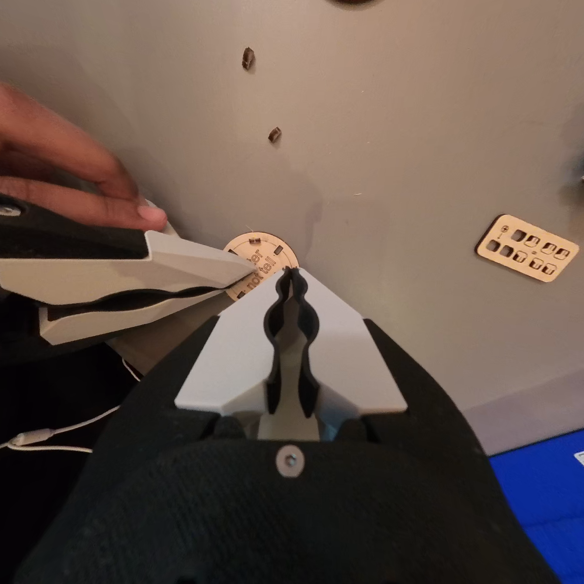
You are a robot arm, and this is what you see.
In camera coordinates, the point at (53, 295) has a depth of 90 millimetres.
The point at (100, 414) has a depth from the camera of 185 millimetres.
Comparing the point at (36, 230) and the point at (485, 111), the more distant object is the point at (485, 111).
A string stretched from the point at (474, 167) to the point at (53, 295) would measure 201 millimetres.
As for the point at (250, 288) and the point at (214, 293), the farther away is the point at (250, 288).
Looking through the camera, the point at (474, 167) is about 131 millimetres away.
